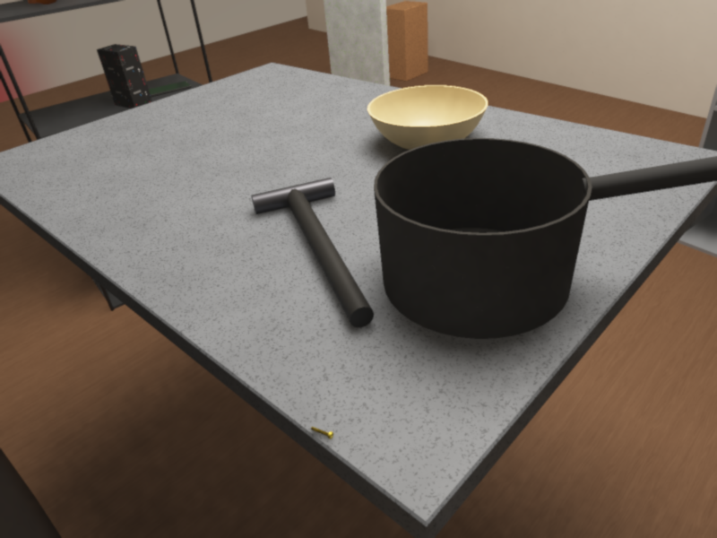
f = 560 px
Prompt: Does the camera see the bowl near <427, 112> from a shorter distance than the pot near <491, 200>?
Response: no

Prompt: Is point <619, 415> out past 0.7 m from the camera?
Response: yes

Prompt: Along the viewing direction, how far away is the hammer near <319, 242> in meters? No need to be exact.
Response: approx. 0.63 m

Prompt: Has point <561, 252> got more than 0.66 m of space between it and the camera?
Response: no

Prompt: Say the depth of point <440, 363>. Answer in meters. No need to be exact.
Response: approx. 0.49 m

Prompt: Estimate the camera's range to point <194, 483>. Answer in meters. No need to be exact.
Response: approx. 1.32 m

